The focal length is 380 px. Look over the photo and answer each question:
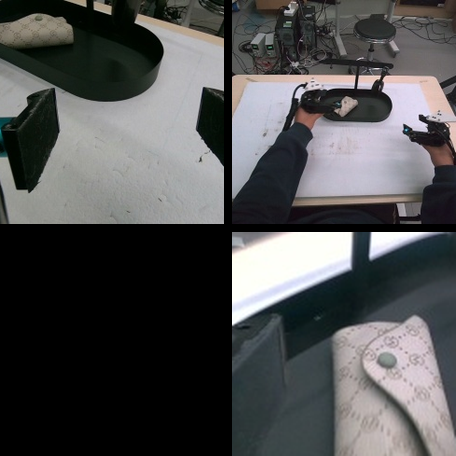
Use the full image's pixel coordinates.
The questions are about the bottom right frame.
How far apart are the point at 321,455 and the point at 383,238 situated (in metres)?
0.233

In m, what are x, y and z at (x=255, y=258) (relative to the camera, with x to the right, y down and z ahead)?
(-0.082, -0.080, 0.362)

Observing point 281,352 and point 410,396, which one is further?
point 410,396

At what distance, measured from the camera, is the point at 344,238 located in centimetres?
38.9

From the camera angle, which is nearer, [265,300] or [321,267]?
[265,300]

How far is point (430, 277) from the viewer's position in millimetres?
313

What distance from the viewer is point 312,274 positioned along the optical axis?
1.116 ft

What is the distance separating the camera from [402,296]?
29.7 cm

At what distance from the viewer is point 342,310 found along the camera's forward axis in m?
0.278

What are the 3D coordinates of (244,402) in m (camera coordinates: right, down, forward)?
(-0.021, 0.013, 0.085)

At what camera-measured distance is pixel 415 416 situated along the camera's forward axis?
7.01 inches

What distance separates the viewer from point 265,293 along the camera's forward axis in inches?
12.43

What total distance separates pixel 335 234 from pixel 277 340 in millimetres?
308

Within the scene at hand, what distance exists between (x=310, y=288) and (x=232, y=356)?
17.5cm

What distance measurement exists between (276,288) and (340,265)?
0.064 m

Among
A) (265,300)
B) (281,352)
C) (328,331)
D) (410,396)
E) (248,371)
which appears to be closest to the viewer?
(248,371)

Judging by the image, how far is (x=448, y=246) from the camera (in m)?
0.318
